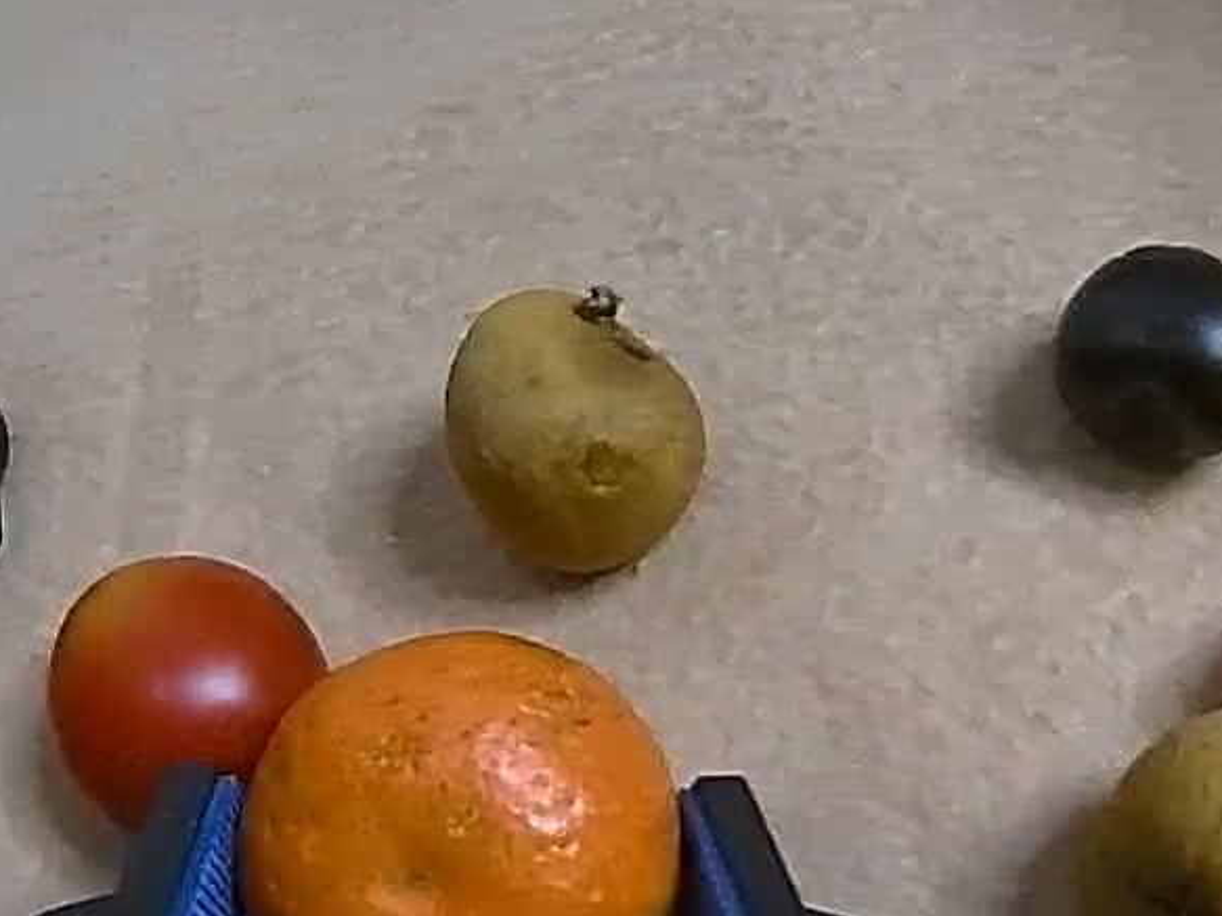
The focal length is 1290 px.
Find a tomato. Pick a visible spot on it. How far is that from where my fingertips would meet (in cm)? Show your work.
Where the fingertips would meet: pixel (453, 838), depth ≈ 12.9 cm
Tomato: pixel (170, 671), depth ≈ 12.4 cm
Forward = object depth - fingertip depth = 12.4 - 12.9 = -0.5 cm
Right of the fingertips ≈ -2.8 cm
Down from the fingertips ≈ -1.8 cm
Distance = sqrt(forward^2 + right^2 + down^2) = sqrt((-0.5)^2 + (-2.8)^2 + (-1.8)^2) = 3.4 cm
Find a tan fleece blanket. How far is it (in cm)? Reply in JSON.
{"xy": [642, 38], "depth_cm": 17.5}
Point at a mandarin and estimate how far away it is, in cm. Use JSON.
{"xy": [457, 845], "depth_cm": 10.1}
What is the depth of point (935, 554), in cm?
12.8
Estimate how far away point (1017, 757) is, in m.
0.12
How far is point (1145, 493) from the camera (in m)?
0.12
